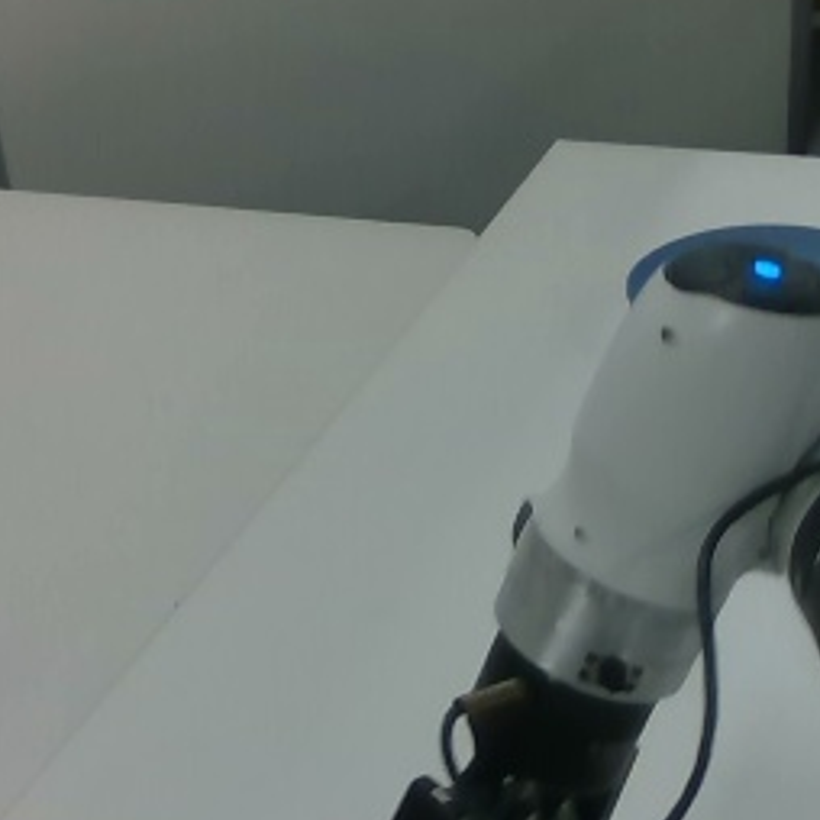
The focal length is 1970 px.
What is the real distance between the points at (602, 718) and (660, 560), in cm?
8.0
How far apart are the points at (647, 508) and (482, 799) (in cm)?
15.5
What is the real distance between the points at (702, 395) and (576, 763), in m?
0.174
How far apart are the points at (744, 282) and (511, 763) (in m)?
0.224
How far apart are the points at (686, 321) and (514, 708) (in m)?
0.182
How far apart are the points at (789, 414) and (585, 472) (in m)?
0.082
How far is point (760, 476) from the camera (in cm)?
74.7
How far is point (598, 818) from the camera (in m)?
0.930
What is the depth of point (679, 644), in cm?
78.9
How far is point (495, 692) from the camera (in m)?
0.824
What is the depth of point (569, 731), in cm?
81.2
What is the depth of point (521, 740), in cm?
82.0
